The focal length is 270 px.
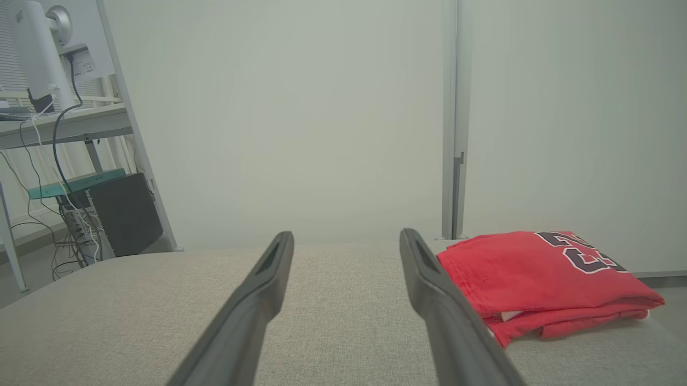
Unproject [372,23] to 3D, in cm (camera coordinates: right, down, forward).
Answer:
(7.6, -49.8, 67.4)

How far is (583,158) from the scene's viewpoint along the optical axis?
28.00 inches

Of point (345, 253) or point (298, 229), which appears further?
point (298, 229)

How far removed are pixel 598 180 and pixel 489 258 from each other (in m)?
0.664

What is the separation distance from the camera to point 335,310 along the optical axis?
346mm

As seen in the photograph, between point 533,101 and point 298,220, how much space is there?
2.482ft

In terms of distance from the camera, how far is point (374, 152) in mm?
782

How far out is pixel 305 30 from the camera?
695mm

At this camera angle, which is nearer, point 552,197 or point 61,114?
point 552,197

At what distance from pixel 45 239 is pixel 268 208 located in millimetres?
2404

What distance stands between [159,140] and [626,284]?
112.7cm

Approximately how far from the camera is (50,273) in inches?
59.68

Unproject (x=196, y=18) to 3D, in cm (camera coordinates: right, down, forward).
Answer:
(-40.4, -54.5, 70.9)

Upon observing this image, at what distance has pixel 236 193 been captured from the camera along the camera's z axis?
88.3 centimetres

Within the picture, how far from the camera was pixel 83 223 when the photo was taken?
1356 mm

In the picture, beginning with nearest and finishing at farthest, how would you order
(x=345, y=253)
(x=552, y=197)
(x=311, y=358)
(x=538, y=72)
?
(x=311, y=358) < (x=345, y=253) < (x=538, y=72) < (x=552, y=197)

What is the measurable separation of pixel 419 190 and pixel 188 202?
782 millimetres

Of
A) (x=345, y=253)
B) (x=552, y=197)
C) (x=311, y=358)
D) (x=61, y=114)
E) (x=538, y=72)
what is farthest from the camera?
(x=61, y=114)

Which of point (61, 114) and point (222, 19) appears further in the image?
point (61, 114)

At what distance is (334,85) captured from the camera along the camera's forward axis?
73.5 centimetres

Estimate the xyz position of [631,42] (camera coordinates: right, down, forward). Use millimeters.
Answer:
(714, -429, 603)

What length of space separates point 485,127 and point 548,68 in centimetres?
20.0

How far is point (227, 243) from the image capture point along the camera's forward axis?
954mm
